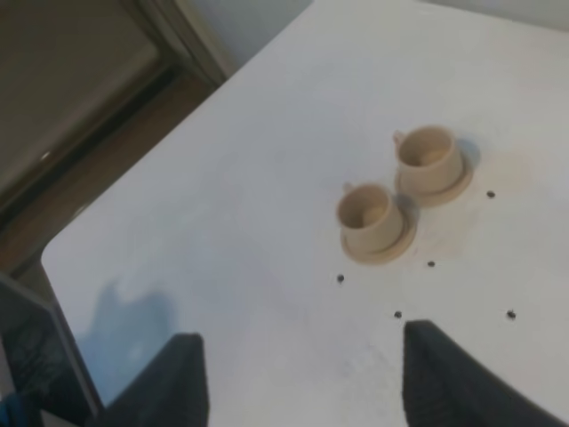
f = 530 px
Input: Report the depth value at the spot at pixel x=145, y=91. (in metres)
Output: That's 2.6 metres.
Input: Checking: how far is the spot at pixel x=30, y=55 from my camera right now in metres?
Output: I'd estimate 2.3 metres.
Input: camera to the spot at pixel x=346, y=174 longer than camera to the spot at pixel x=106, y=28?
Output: No.
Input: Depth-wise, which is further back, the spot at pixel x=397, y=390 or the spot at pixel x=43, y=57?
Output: The more distant is the spot at pixel x=43, y=57.
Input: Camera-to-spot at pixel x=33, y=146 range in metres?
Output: Close to 2.5 metres.
